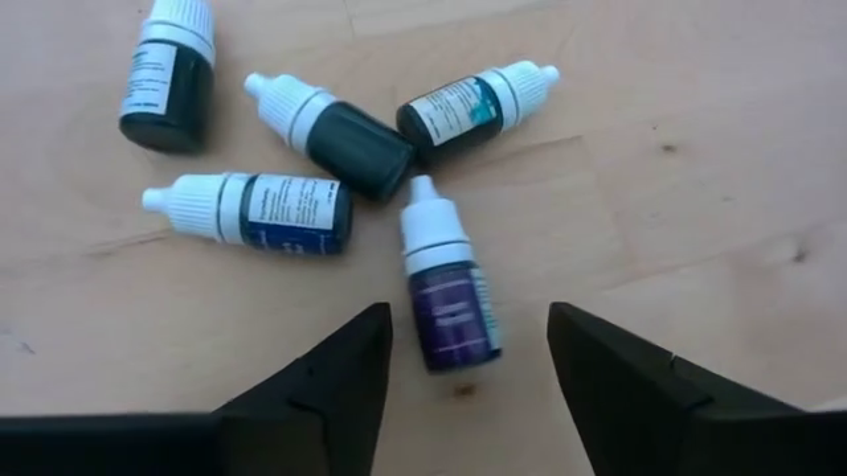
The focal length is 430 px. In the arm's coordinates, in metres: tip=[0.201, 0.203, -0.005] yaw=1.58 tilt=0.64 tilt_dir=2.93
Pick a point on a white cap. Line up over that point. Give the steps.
White cap: at (436, 236)
Going straight down, the gripper lands at: (466, 317)
Gap right in the picture ≈ -0.010 m
Gap up in the picture ≈ 0.018 m
Picture right, in the arm's axes = (cos(yaw), sin(yaw)) = (cos(1.58), sin(1.58)) = (-0.009, 1.000)
Picture up, in the arm's axes = (-sin(yaw), cos(yaw)) = (-1.000, -0.009)
Move = gap right * picture right + gap up * picture up = -0.010 * (-0.009, 1.000) + 0.018 * (-1.000, -0.009) = (-0.018, -0.010) m
Target = tip + move = (0.201, 0.203) + (-0.018, -0.010) = (0.183, 0.193) m
Length of the move = sqrt((-0.018)^2 + (-0.010)^2) = 0.021 m
Lined up before moving (within 0.02 m)? 0.021 >= 0.02, so no
